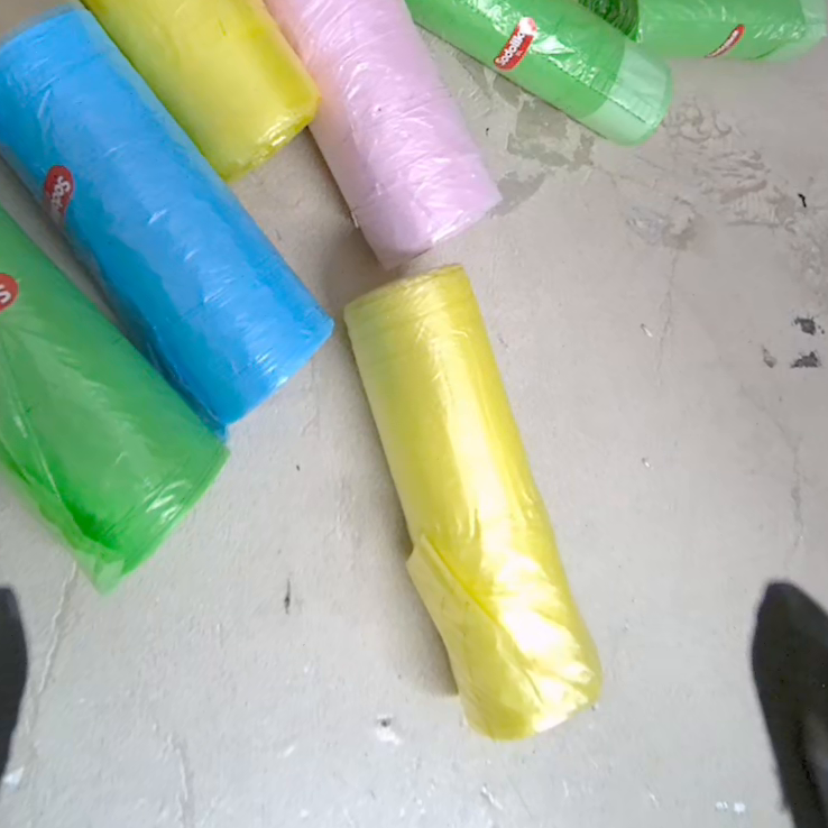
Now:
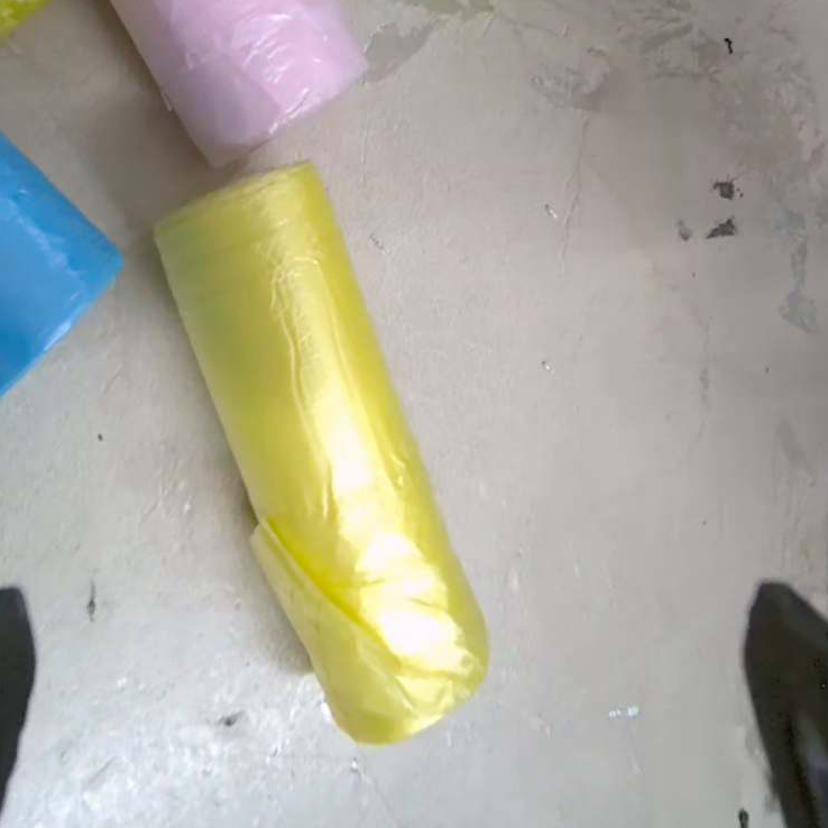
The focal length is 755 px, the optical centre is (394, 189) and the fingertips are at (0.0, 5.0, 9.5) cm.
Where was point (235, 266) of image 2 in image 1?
[403, 337]
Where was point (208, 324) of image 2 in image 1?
[382, 381]
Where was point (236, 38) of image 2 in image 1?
[412, 174]
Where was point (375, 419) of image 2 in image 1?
[509, 462]
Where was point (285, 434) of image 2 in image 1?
[440, 466]
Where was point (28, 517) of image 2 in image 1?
[247, 521]
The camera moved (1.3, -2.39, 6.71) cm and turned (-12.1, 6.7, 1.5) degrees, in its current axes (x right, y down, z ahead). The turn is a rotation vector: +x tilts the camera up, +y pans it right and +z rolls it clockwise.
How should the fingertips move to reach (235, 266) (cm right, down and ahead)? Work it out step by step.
Same point in image 1: (403, 337)
Lens distortion: small, but non-square pixels can throw off triangulation
Depth by eye ≈ 17.4 cm
Right of the camera = (x - centre x) × depth / focal length = (235 - 394) × 17.4 / 755 = -3.7 cm
Down from the camera = (y - centre y) × depth / focal length = (266 - 189) × 17.4 / 755 = 1.8 cm
From the fingertips = (right, down, depth) - fingertips = (-3.7, 1.8, 17.4) - (0.0, 5.0, 9.5) = (-3.7, -3.2, 7.9) cm
Between the fingers? no
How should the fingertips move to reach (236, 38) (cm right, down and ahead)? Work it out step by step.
Same point in image 1: (412, 174)
Lens distortion: small
Corrected for the turn = (412, 174) rotated by (12.1, -6.7, -1.5) degrees = (320, 12)
Disparity in x = 320 - 236 = 84 px
Pixels from centre = 320 - 394 = -74 px
Depth = (focal length × move right - pixels from centre × move ahead) / disparity = (755 × 1.3 - (-74) × 6.71) / 84 = (981.5 - (-496.54)) / 84 = 1478.04 / 84 = 17.6 cm
Right of the camera ≈ -3.7 cm
Down from the camera ≈ -3.3 cm
From the fingertips = (right, down, depth) - fingertips = (-3.7, -3.3, 17.6) - (0.0, 5.0, 9.5) = (-3.7, -8.3, 8.1) cm
Between the fingers? no
